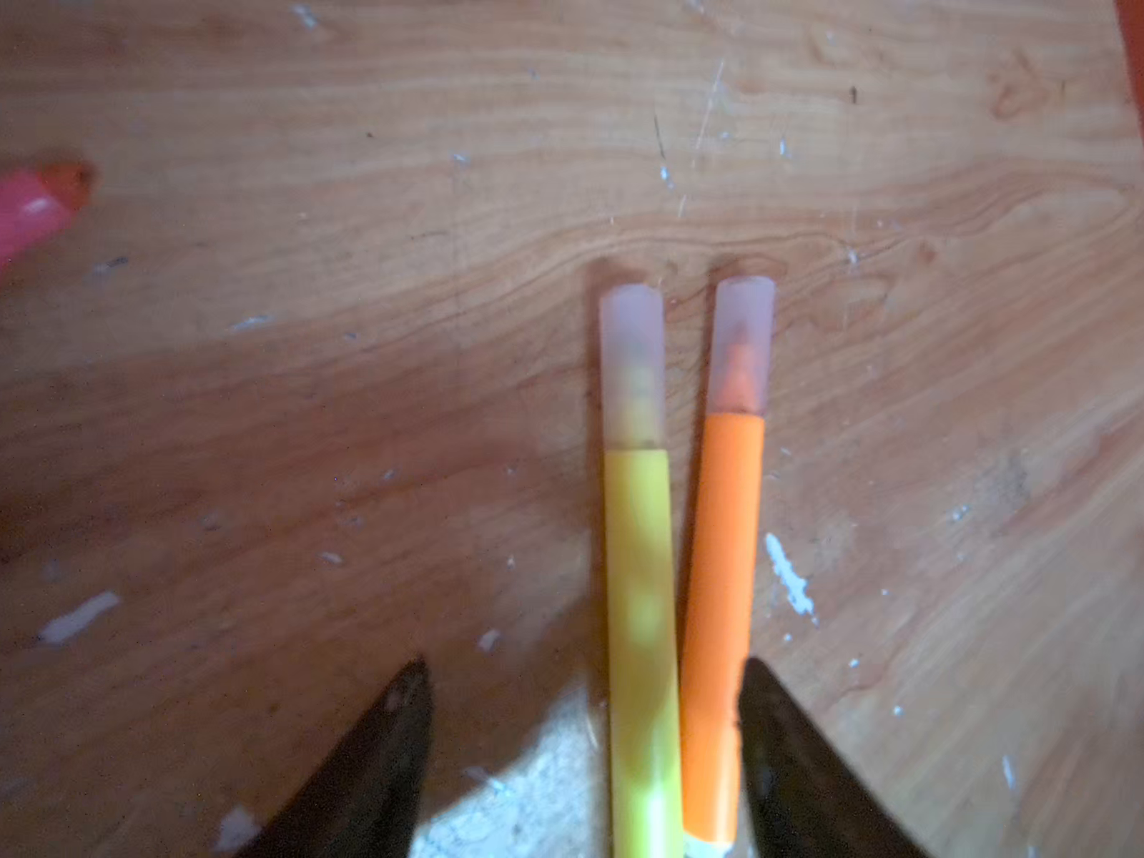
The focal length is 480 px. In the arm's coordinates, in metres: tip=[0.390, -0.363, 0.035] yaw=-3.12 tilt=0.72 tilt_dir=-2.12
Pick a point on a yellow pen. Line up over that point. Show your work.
Yellow pen: at (641, 627)
Going straight down, the gripper lands at: (537, 661)
Gap right in the image: about 0.021 m
Gap up in the image: about 0.007 m
Image right, in the arm's axes = (cos(yaw), sin(yaw)) = (cos(-3.12), sin(-3.12)) = (-1.000, -0.022)
Image up, in the arm's axes = (-sin(yaw), cos(yaw)) = (0.022, -1.000)
Move = gap right * image right + gap up * image up = 0.021 * (-1.000, -0.022) + 0.007 * (0.022, -1.000) = (-0.021, -0.007) m
Target = tip + move = (0.390, -0.363) + (-0.021, -0.007) = (0.369, -0.370) m
Distance to move = sqrt((-0.021)^2 + (-0.007)^2) = 0.022 m
Lined up already (within 0.02 m)? 0.022 >= 0.02, so no
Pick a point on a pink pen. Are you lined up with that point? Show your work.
Pink pen: at (31, 194)
Going straight down, the gripper lands at: (537, 661)
Gap right in the image: about -0.085 m
Gap up in the image: about 0.078 m
Image right, in the arm's axes = (cos(yaw), sin(yaw)) = (cos(-3.12), sin(-3.12)) = (-1.000, -0.022)
Image up, in the arm's axes = (-sin(yaw), cos(yaw)) = (0.022, -1.000)
Move = gap right * image right + gap up * image up = -0.085 * (-1.000, -0.022) + 0.078 * (0.022, -1.000) = (0.087, -0.076) m
Target = tip + move = (0.390, -0.363) + (0.087, -0.076) = (0.477, -0.439) m
Distance to move = sqrt(0.087^2 + (-0.076)^2) = 0.116 m
Lined up (within 0.02 m)? 0.116 >= 0.02, so no
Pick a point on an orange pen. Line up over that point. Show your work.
Orange pen: at (741, 344)
Going straight down, the gripper lands at: (537, 661)
Gap right in the image: about 0.053 m
Gap up in the image: about 0.072 m
Image right, in the arm's axes = (cos(yaw), sin(yaw)) = (cos(-3.12), sin(-3.12)) = (-1.000, -0.022)
Image up, in the arm's axes = (-sin(yaw), cos(yaw)) = (0.022, -1.000)
Move = gap right * image right + gap up * image up = 0.053 * (-1.000, -0.022) + 0.072 * (0.022, -1.000) = (-0.051, -0.073) m
Target = tip + move = (0.390, -0.363) + (-0.051, -0.073) = (0.339, -0.436) m
Distance to move = sqrt((-0.051)^2 + (-0.073)^2) = 0.089 m
Lined up already (within 0.02 m)? 0.089 >= 0.02, so no
